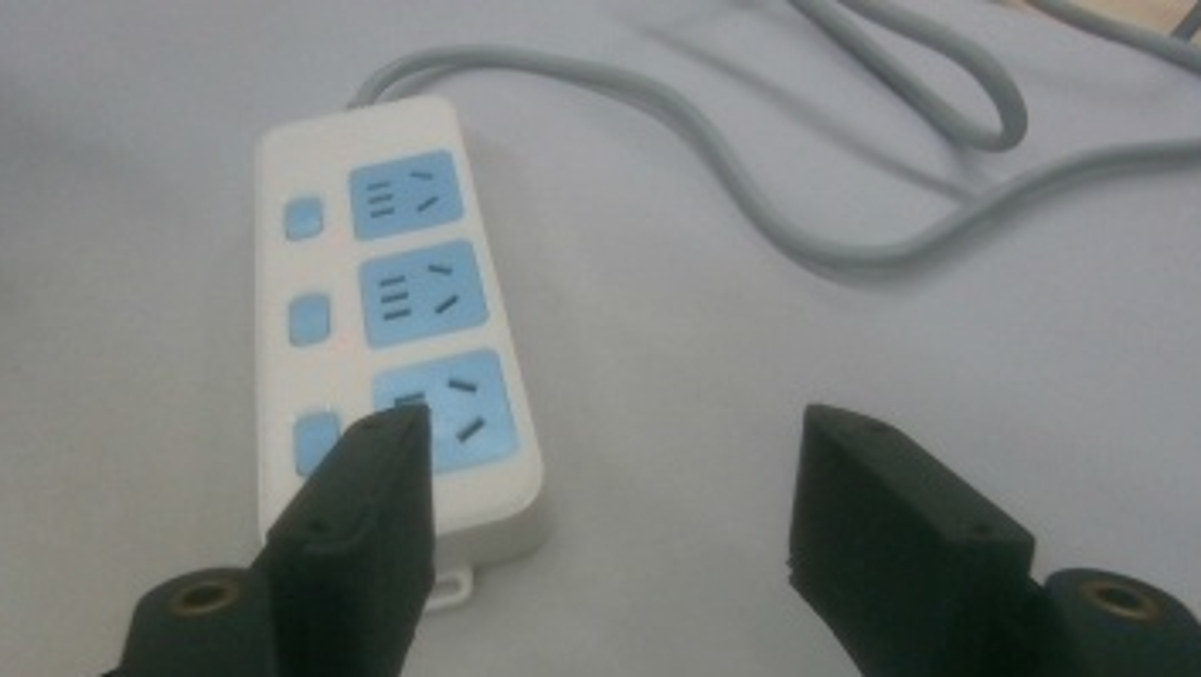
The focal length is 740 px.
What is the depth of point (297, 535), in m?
0.07
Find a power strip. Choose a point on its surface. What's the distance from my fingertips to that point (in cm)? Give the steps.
Where the fingertips would meet: pixel (608, 451), depth ≈ 11.2 cm
Power strip: pixel (382, 331), depth ≈ 20.6 cm
Forward = object depth − fingertip depth = 20.6 − 11.2 = 9.4 cm
Right of the fingertips ≈ -5.5 cm
Down from the fingertips ≈ -2.8 cm
Total distance = √(forward² + right² + down²) = √(9.4² + (-5.5)² + (-2.8)²) = 11.2 cm
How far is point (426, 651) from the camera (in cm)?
18.9
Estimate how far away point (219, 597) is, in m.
0.07
